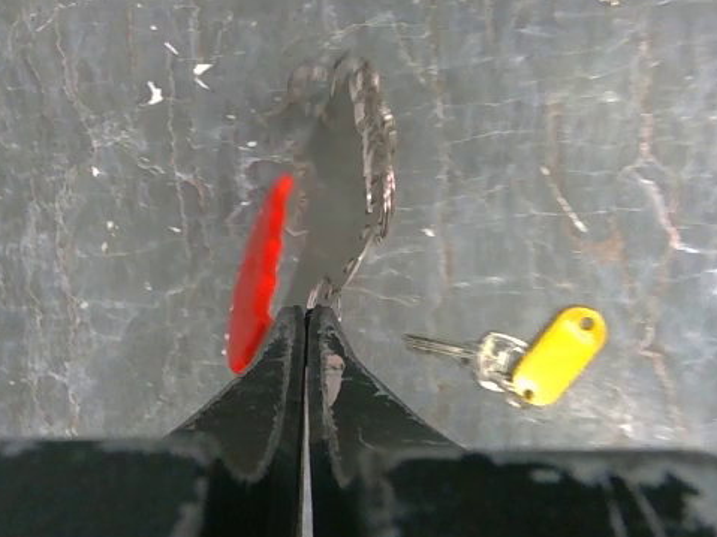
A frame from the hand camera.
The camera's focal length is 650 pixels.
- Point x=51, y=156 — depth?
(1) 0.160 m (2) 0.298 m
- (2)
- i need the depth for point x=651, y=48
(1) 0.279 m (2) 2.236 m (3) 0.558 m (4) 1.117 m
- (1)
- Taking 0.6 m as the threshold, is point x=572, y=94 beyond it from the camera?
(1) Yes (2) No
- (2)
